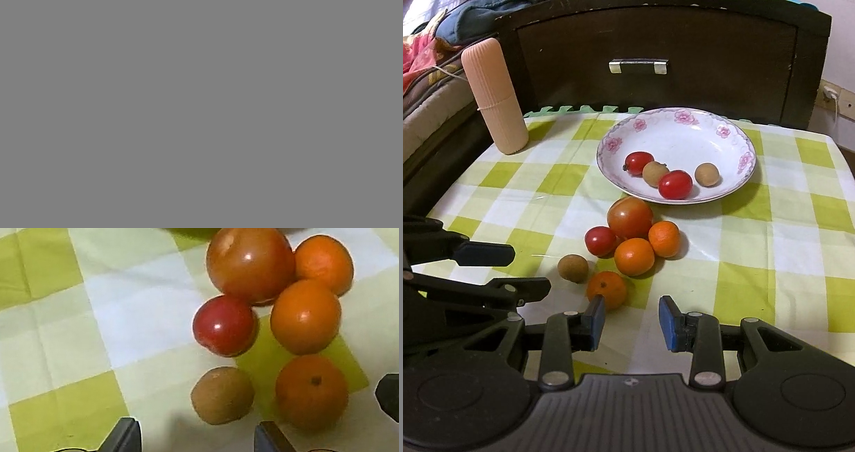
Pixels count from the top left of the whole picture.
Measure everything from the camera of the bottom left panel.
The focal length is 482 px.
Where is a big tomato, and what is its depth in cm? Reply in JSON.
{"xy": [250, 261], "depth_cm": 22.4}
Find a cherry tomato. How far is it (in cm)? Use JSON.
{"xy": [225, 324], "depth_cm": 22.4}
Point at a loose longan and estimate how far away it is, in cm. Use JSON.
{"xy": [223, 394], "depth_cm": 20.5}
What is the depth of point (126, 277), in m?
0.26
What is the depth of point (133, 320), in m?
0.25
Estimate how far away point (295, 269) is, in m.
0.24
